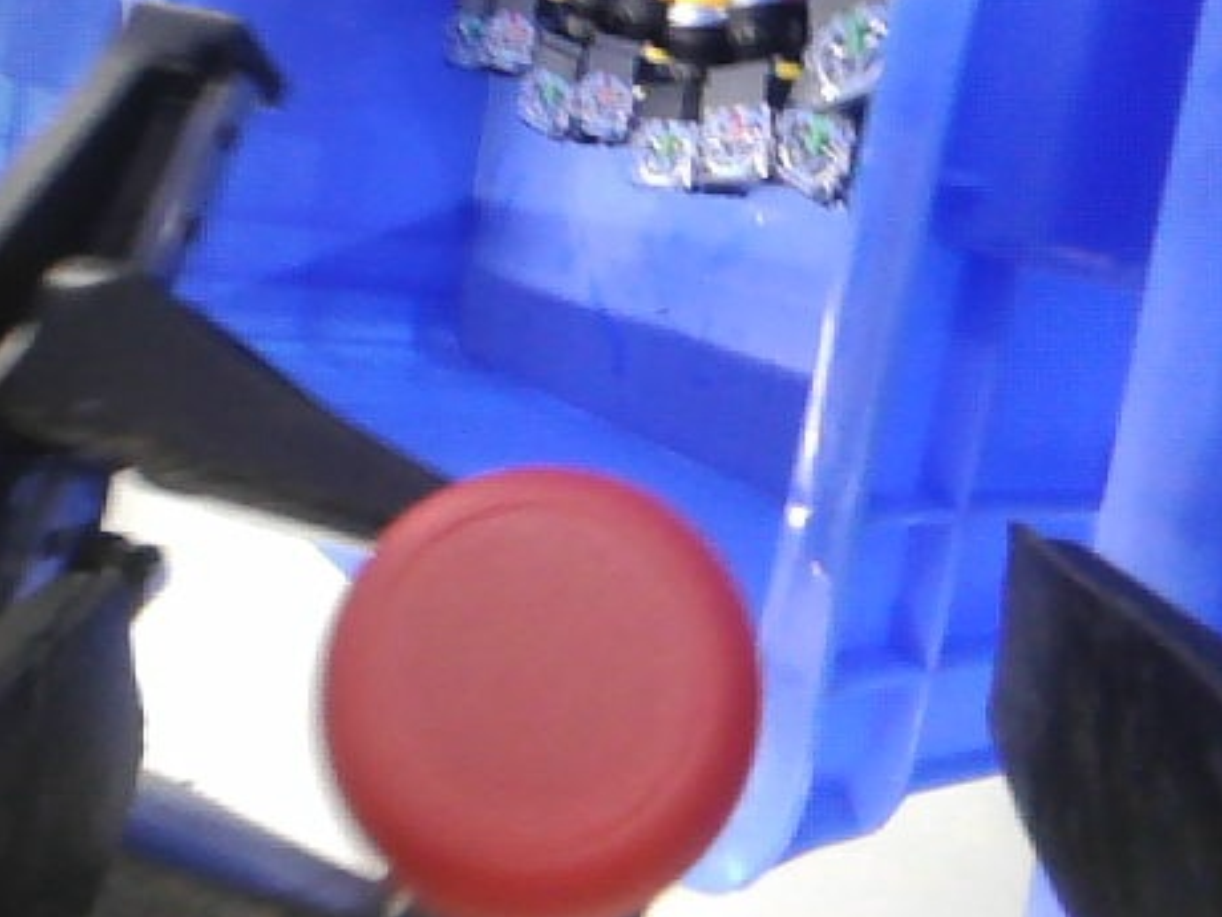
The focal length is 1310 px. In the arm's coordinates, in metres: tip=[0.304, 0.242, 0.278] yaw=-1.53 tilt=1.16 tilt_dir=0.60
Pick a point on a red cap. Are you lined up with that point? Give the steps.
Red cap: pixel (543, 687)
Going straight down, the gripper lands at: (572, 656)
Offset right in the picture ~ 0.008 m, ignoring height (the point only appears left of the landing spot because of the viewpoint)
Offset up in the picture ~ -0.005 m
Picture right, in the arm's axes = (cos(yaw), sin(yaw)) = (cos(-1.53), sin(-1.53)) = (0.041, -0.999)
Picture up, in the arm's axes = (-sin(yaw), cos(yaw)) = (0.999, 0.041)
Move = offset right * picture right + offset up * picture up = 0.008 * (0.041, -0.999) + (-0.005) * (0.999, 0.041) = (-0.005, -0.008) m
Target = tip + move = (0.304, 0.242) + (-0.005, -0.008) = (0.299, 0.234) m
Distance to move = sqrt((-0.005)**2 + (-0.008)**2) = 0.009 m
Lined up (within 0.02 m)? 0.009 < 0.02, so yes
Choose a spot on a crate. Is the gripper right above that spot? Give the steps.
Crate: pixel (862, 386)
Going straight down, the gripper lands at: (572, 656)
Offset right in the picture ~ -0.018 m, ignoring height (the point only appears right of the landing spot because of the viewpoint)
Offset up in the picture ~ 0.055 m
Picture right, in the arm's axes = (cos(yaw), sin(yaw)) = (cos(-1.53), sin(-1.53)) = (0.041, -0.999)
Picture up, in the arm's axes = (-sin(yaw), cos(yaw)) = (0.999, 0.041)
Move = offset right * picture right + offset up * picture up = -0.018 * (0.041, -0.999) + 0.055 * (0.999, 0.041) = (0.054, 0.020) m
Target = tip + move = (0.304, 0.242) + (0.054, 0.020) = (0.358, 0.262) m
Distance to move = sqrt(0.054**2 + 0.020**2) = 0.058 m
Lined up (within 0.02 m)? 0.058 >= 0.02, so no
